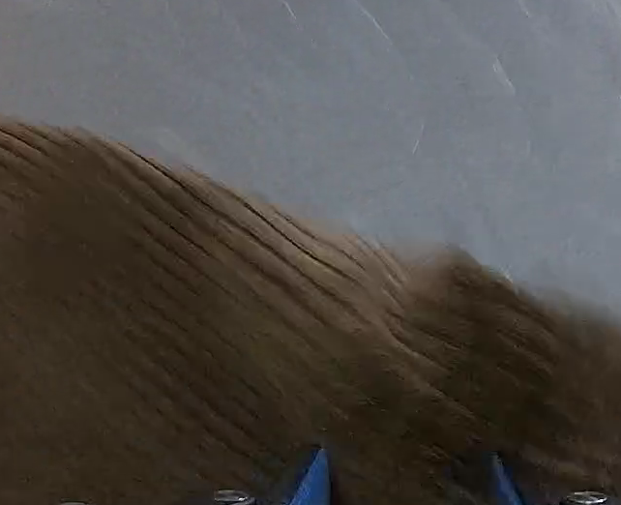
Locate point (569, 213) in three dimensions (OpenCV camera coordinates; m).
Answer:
(0.087, -0.014, 0.234)

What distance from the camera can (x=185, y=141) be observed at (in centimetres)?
28.4

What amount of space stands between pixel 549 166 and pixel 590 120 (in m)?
0.030

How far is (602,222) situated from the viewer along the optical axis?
23.1 cm

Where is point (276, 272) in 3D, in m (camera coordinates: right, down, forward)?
(-0.008, 0.005, 0.177)

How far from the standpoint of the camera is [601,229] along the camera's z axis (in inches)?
9.00

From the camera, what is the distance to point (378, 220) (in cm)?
24.5

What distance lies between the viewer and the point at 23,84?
0.328 meters

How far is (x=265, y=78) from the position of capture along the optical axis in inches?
11.67

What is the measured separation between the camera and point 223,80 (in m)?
0.300

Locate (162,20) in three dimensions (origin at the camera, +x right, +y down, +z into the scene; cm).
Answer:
(-7.4, -11.2, 33.5)

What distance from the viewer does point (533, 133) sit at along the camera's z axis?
0.257 m

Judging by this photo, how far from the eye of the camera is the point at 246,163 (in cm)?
27.1
